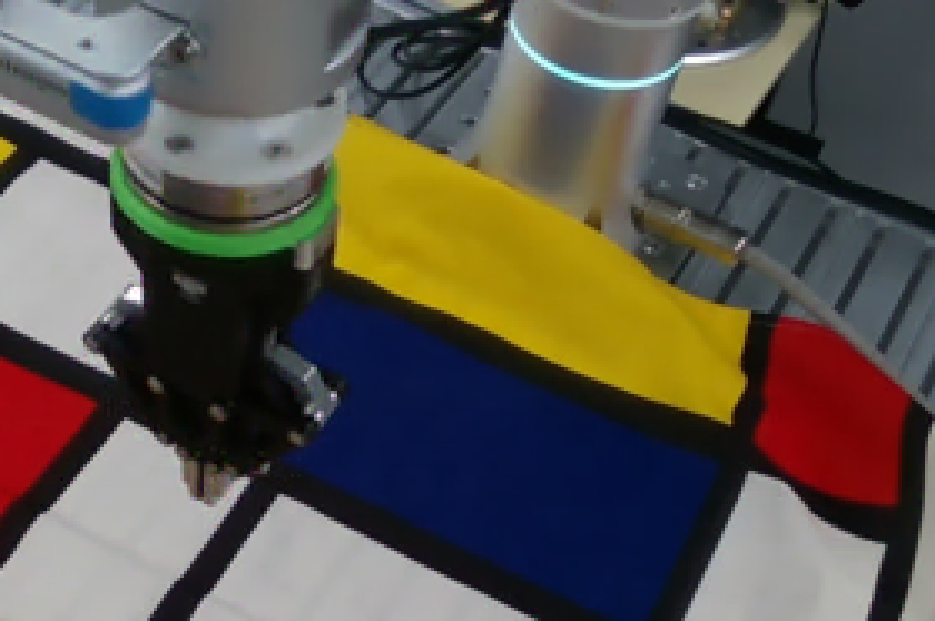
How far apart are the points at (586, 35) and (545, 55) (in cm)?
3.6
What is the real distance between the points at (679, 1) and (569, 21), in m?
0.070
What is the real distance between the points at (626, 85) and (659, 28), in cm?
4.5
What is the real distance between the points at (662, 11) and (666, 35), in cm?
2.1
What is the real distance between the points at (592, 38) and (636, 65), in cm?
3.7
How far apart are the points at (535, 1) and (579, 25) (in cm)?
3.8
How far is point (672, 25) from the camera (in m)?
0.986
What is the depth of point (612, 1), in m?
0.966
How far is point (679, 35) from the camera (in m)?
0.999
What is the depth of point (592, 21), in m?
0.981
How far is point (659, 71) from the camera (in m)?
1.017
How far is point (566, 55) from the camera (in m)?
1.008
